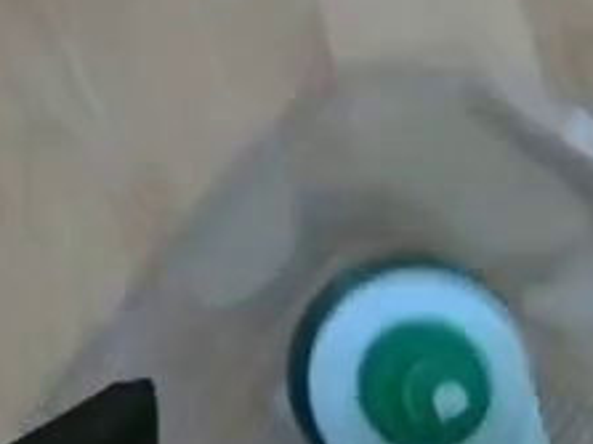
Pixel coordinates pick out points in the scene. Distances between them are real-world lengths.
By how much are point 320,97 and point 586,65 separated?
0.063m

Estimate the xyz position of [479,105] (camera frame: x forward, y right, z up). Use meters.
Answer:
(0.202, 0.043, 0.027)

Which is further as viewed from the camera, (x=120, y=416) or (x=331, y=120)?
(x=331, y=120)

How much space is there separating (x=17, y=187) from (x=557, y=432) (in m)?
0.138

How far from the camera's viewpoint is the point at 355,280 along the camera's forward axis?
19.9cm

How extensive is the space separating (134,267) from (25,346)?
0.104 ft

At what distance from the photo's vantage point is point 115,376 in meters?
0.199

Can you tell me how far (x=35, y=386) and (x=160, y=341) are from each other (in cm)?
3.1

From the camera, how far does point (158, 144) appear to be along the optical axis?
20.4cm

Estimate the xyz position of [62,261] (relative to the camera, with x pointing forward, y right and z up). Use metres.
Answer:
(0.203, -0.055, -0.009)

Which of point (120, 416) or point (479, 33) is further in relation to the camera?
point (479, 33)

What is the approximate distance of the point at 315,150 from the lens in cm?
20.3

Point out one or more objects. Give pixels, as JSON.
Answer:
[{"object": "green food coloring bottle", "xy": [408, 384]}]

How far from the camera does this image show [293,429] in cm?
19.6

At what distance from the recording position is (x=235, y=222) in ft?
0.662

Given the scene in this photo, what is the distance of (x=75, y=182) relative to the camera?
0.670ft

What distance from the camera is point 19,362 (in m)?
0.201
